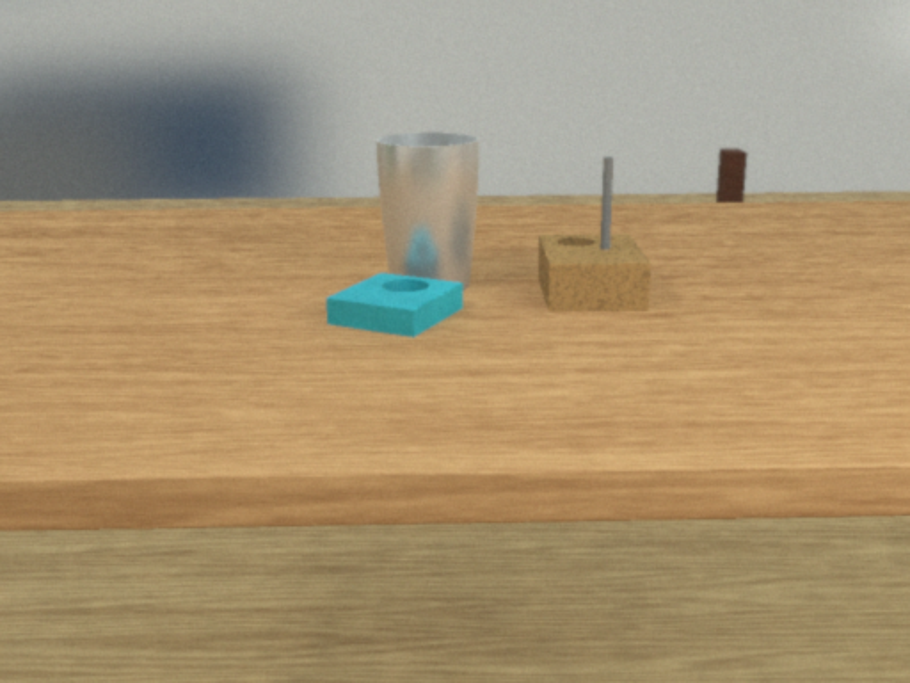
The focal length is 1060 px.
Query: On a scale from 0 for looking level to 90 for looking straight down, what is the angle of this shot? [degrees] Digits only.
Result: 18
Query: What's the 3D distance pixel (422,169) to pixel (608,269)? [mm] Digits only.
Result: 153
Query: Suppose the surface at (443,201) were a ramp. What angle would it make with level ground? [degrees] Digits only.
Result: 87
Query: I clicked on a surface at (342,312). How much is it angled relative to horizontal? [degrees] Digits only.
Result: 90
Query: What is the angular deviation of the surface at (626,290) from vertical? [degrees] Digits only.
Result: 0
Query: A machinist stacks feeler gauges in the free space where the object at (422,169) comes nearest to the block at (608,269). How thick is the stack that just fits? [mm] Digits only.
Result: 52
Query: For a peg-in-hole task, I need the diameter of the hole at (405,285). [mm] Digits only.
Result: 34
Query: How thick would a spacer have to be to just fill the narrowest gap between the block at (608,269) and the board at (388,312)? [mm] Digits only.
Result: 62
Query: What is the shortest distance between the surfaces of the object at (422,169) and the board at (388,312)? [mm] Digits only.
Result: 14
